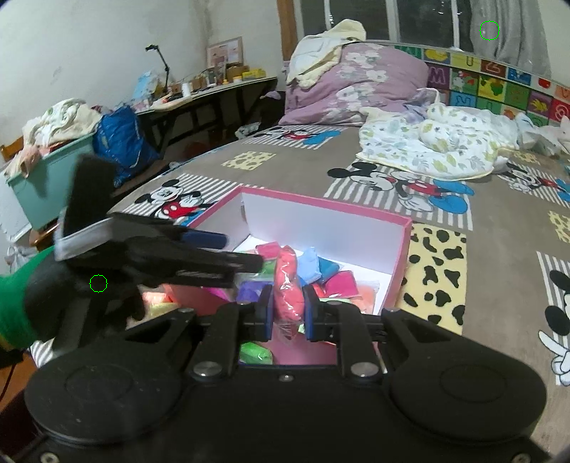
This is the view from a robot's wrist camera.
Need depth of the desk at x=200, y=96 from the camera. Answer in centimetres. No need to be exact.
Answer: 127 centimeters
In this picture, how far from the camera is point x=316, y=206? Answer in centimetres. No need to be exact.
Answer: 38 centimeters
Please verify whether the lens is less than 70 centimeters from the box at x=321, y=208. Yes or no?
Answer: Yes
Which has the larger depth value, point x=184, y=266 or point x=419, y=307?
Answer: Point x=419, y=307
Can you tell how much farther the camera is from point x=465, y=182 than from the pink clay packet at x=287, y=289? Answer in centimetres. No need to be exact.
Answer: 47 centimeters
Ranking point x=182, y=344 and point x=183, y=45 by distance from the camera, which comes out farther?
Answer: Point x=183, y=45
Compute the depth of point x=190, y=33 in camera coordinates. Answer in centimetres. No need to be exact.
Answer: 164 centimeters
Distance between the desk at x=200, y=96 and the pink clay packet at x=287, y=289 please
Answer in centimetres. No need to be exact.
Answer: 145 centimeters
